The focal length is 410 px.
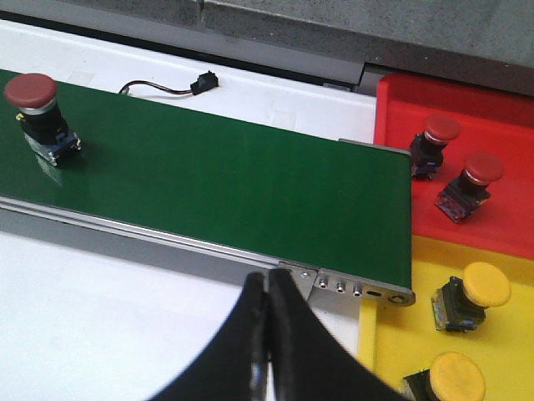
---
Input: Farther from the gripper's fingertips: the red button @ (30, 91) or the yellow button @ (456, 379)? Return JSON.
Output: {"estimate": "red button"}
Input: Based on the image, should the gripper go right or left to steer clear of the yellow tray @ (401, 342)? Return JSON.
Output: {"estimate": "left"}
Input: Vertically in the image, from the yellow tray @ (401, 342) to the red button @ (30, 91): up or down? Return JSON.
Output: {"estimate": "up"}
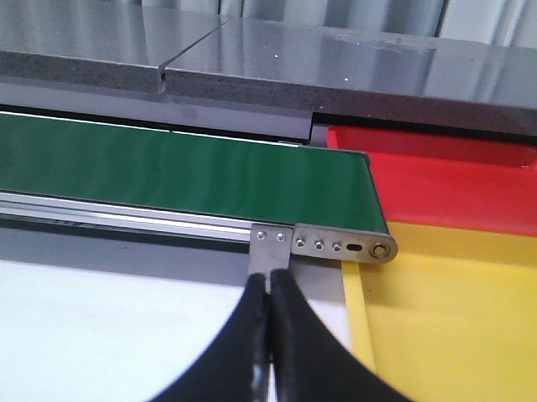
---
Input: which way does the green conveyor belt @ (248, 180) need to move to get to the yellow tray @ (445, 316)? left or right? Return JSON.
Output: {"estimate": "right"}
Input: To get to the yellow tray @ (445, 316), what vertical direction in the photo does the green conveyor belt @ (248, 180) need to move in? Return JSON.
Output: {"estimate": "down"}
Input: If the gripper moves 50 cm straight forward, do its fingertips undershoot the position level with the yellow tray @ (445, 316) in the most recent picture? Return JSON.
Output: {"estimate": false}
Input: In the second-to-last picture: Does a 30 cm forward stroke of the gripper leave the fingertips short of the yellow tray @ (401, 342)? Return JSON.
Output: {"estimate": false}
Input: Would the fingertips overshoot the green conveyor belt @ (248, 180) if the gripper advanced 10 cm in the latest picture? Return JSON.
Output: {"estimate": false}
